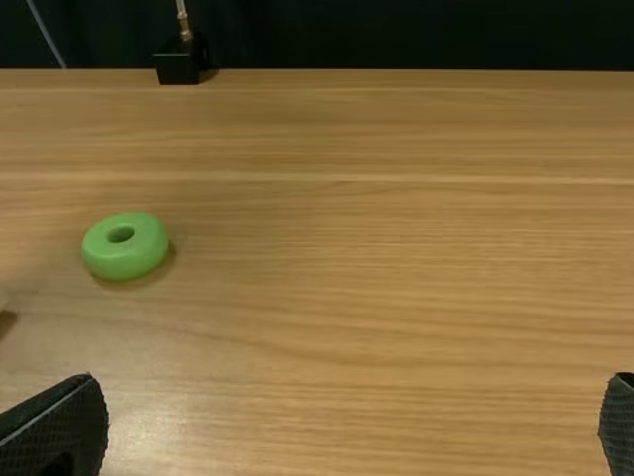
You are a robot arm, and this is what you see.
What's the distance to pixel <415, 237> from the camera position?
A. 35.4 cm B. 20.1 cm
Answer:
A
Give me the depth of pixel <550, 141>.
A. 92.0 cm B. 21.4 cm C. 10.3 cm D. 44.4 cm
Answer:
D
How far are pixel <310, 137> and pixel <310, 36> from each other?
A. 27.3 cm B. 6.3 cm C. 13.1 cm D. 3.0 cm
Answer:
A
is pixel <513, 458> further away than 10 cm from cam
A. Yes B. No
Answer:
A
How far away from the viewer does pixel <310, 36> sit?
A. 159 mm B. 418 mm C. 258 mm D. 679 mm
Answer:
D
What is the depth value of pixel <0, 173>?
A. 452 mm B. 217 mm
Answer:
A
